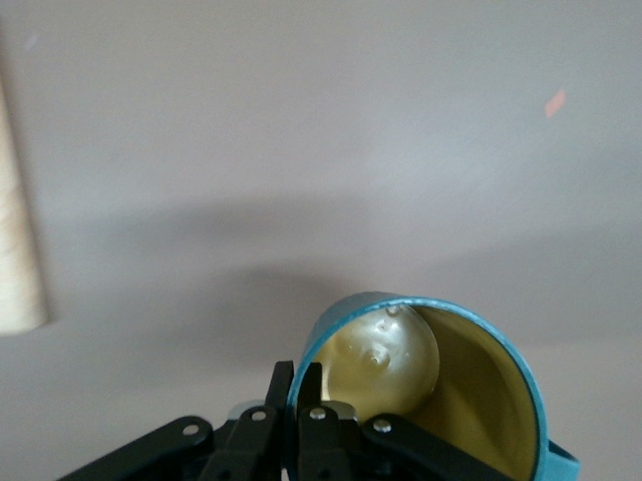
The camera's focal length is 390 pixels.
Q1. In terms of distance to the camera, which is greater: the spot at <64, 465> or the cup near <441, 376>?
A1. spot at <64, 465>

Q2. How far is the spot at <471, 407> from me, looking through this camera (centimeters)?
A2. 16

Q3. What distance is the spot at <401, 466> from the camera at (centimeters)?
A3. 10

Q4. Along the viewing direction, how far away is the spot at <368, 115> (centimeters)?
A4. 28

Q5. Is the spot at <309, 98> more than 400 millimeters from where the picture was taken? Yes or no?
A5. No.

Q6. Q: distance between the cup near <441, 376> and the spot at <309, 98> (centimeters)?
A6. 21

